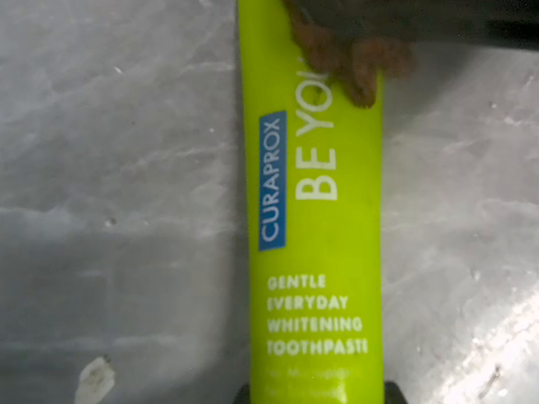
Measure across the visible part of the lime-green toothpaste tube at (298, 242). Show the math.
Actual span ≈ 3.2 cm
Edges: (248, 243), (380, 241)
Span in the image = √((380 - 248)² + (243 - 241)²) = 132 px
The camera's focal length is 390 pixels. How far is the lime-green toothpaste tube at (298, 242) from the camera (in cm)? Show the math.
Distance from the camera = focal length · actual span / span in the image = 390 · 3.2 / 132 = 9.5 cm
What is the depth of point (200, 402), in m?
0.097
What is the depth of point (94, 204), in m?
0.106
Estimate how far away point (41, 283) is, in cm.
10.1
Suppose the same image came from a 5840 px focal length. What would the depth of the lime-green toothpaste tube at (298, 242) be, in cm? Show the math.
Distance from the camera = focal length · actual span / span in the image = 5840 · 3.2 / 132 = 141.6 cm
